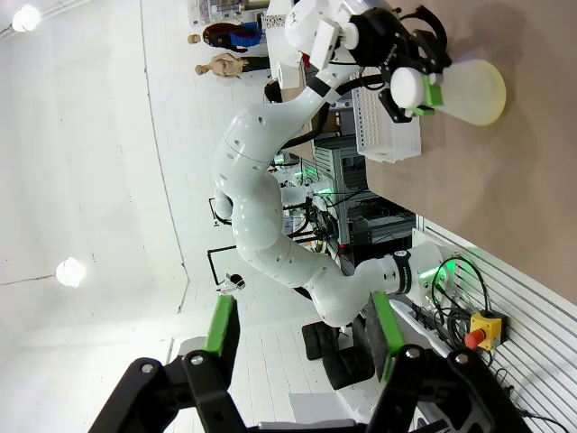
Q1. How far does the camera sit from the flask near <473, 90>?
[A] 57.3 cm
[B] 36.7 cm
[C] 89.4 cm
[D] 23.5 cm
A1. B

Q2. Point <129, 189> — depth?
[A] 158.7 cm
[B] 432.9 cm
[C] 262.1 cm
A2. B

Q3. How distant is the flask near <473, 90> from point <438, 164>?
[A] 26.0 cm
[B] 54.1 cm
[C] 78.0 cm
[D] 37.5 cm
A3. A

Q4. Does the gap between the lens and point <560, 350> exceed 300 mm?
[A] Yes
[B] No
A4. A

